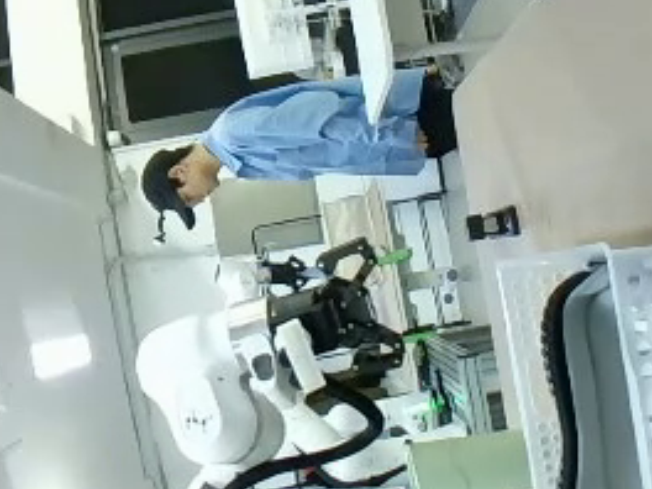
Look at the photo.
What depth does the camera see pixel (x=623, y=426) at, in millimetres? 478 mm.
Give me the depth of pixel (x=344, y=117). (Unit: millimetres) 2233 mm.
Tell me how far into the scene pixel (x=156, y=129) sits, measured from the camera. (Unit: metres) 5.207 m.
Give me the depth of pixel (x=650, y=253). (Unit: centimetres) 43.6 cm.
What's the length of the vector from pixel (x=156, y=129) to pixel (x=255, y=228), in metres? 0.896 m.
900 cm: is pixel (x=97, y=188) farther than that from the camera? No.
